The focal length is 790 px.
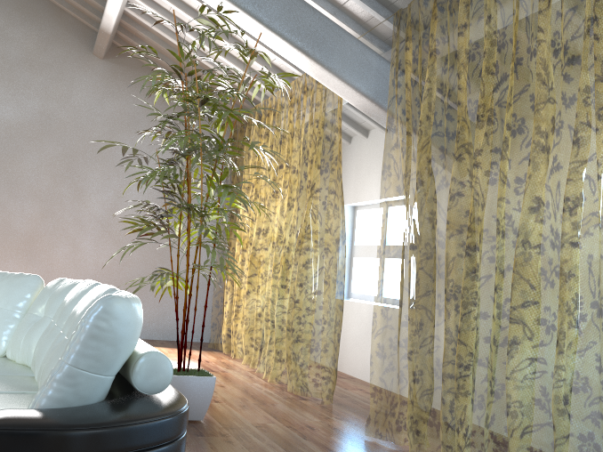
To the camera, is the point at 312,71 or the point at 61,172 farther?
the point at 61,172

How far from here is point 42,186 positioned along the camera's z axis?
28.9ft

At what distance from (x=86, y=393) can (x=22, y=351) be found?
5.32ft

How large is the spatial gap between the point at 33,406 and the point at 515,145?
27.1 feet

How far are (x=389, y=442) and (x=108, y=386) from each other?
264 cm

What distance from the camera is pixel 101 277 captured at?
900 cm

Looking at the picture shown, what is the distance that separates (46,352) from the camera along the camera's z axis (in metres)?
2.80

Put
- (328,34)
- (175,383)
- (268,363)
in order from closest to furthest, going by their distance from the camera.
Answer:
(175,383)
(328,34)
(268,363)

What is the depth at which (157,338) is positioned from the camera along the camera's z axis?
9.19 metres

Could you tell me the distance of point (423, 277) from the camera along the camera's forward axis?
14975 mm

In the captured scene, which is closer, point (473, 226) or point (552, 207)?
point (552, 207)

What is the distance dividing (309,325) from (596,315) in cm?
1198

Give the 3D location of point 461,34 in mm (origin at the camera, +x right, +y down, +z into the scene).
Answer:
(3052, -3669, 15050)

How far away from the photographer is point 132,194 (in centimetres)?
914

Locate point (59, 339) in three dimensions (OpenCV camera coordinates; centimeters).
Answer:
(-85, 40, 277)

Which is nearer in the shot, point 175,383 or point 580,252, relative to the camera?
point 175,383

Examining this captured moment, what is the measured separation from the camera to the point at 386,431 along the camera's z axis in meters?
9.50

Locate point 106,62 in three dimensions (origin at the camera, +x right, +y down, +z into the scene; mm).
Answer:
(-2285, -1909, 9087)

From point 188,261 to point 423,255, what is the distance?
35.6 ft

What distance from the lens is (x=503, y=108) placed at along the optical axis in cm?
983

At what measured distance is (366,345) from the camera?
23.3 feet

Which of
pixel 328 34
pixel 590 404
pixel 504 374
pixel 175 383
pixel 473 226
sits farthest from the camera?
pixel 473 226

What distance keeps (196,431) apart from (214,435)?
0.11 m
